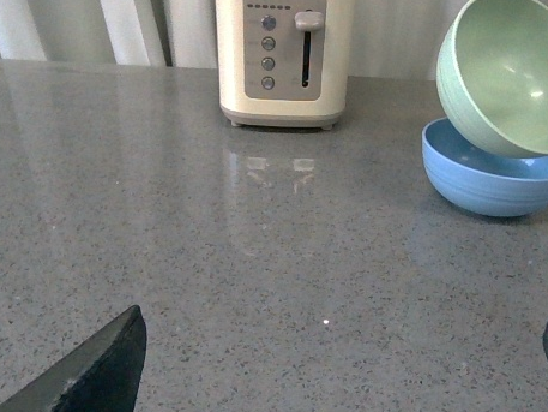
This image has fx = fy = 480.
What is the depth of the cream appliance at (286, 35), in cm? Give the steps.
Actual span ≈ 14.2 cm
Edge pixels: (217, 33), (349, 38)
Span in the image = √((349 − 217)² + (38 − 33)²) = 132 px
Distance from the camera = focal length × actual span ÷ span in the image = 480 × 14.2 ÷ 132 = 51.6 cm
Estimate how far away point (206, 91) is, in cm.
70.3
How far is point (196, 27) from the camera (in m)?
0.743
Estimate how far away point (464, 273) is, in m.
0.358
